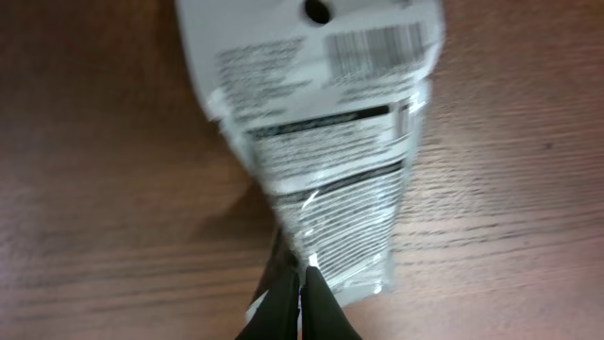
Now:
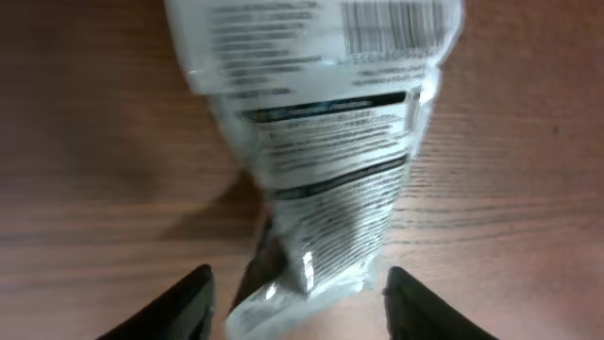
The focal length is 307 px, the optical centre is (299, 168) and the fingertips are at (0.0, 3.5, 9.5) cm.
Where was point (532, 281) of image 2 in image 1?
[569, 296]
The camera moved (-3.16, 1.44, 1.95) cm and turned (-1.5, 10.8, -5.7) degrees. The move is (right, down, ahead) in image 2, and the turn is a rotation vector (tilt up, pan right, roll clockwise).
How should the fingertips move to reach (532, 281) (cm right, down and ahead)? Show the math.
Match in image 1: (569, 296)
Lens distortion: small
Corrected for the turn = (569, 296) rotated by (1.5, -10.8, 5.7) degrees = (467, 291)
Shift in x = 467 - 532 = -65 px
Pixels from centre = 467 - 299 = 168 px
Depth = (focal length * move right - pixels from centre * move ahead) / shift = (307 * (-3.16) - 168 * 1.95) / (-65) = (-970.12 - 327.6) / (-65) = -1297.72 / (-65) = 20.0 cm
Right of the camera ≈ 15.4 cm
Down from the camera ≈ 7.5 cm
From the fingertips = (right, down, depth) - fingertips = (15.4, 7.5, 20.0) - (0.0, 3.5, 9.5) = (15.4, 4.0, 10.5) cm
If I closed now, would that point be between the fingertips? no
